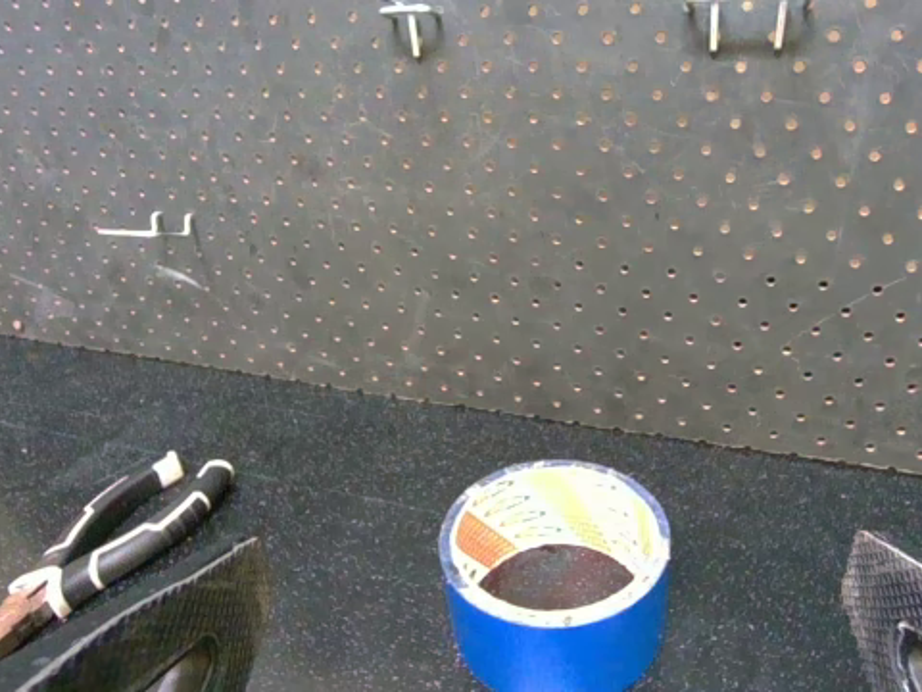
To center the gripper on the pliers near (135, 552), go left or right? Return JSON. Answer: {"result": "left"}
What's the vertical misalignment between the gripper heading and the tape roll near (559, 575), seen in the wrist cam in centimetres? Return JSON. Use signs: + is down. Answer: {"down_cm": 16.2}
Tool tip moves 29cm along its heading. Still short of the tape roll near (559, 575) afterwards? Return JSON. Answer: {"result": false}
